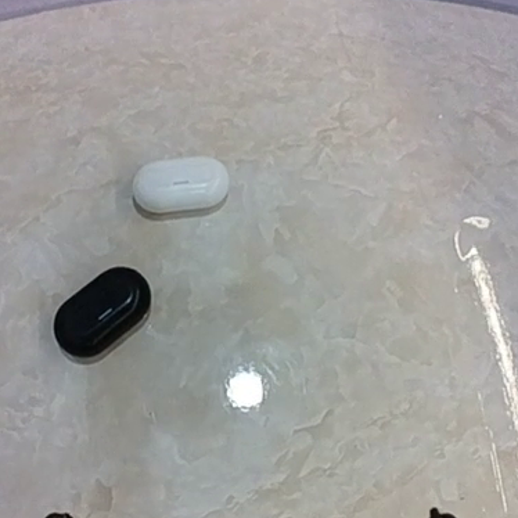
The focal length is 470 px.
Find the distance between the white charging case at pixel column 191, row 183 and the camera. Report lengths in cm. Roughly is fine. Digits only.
31
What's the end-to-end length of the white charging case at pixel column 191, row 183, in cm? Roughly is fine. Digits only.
7
